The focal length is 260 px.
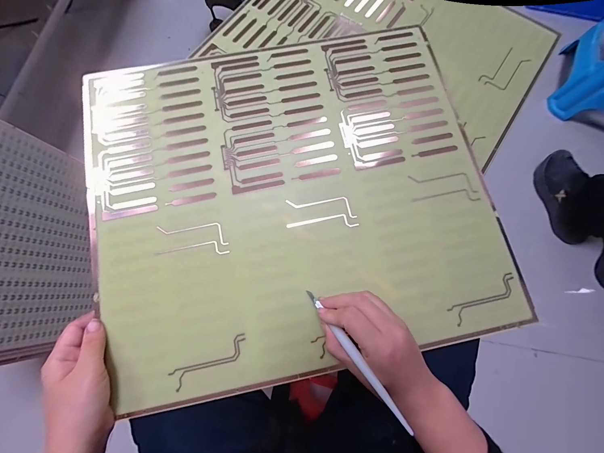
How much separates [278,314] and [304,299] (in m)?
0.034

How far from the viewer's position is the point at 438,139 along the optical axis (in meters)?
0.339

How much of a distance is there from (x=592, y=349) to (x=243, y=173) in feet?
5.404

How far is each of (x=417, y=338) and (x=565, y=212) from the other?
877 millimetres

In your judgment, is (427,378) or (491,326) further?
(491,326)

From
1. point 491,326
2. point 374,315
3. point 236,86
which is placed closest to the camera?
point 374,315

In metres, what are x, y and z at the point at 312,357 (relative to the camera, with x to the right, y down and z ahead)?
(0.012, 0.144, 0.285)

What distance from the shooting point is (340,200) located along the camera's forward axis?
1.062ft

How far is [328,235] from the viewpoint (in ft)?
1.036

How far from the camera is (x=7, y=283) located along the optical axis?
0.472m

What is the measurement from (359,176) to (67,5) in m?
1.247

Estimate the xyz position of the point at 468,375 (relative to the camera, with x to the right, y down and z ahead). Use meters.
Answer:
(0.209, 0.186, 0.326)

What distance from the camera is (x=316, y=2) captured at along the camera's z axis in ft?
1.329

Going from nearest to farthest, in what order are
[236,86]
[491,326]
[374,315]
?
[374,315]
[491,326]
[236,86]

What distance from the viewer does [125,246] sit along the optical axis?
0.310m

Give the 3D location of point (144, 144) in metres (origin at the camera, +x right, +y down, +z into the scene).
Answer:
(-0.206, -0.107, 0.341)

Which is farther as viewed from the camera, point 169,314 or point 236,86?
point 236,86

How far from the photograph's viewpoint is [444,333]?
29.0 cm

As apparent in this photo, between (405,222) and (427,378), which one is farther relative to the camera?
(405,222)

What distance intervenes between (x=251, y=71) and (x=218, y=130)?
102mm

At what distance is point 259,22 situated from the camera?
39.2 cm

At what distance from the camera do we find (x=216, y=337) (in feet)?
0.958

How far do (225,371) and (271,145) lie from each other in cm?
27.4
